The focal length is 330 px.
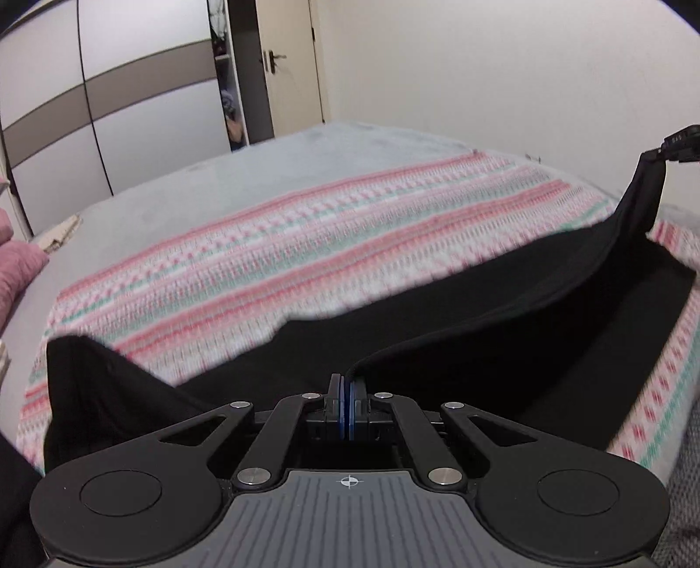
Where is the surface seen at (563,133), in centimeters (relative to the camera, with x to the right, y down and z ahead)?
(97.2, -76.3, 111.6)

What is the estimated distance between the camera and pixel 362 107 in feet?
7.361

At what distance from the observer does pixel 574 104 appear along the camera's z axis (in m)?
0.985

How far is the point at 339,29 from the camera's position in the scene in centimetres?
193.2

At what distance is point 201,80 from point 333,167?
1534 mm

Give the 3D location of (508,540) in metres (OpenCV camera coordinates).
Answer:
(0.026, 0.040, 0.038)

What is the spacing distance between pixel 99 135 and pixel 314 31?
193.1 centimetres

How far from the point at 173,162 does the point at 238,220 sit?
159.9 centimetres

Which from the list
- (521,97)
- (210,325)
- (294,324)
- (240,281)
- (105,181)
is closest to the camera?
(294,324)

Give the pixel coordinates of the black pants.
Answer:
(503, 315)

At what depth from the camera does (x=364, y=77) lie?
2.044 m

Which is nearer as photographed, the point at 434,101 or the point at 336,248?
the point at 336,248

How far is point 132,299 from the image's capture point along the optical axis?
0.424 metres

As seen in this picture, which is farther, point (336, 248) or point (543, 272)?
point (336, 248)

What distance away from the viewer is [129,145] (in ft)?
4.905

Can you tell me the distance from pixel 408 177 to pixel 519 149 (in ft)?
3.573

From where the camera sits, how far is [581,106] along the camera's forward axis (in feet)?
3.156

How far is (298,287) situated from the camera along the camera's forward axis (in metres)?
0.405

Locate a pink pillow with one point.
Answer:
(18,271)
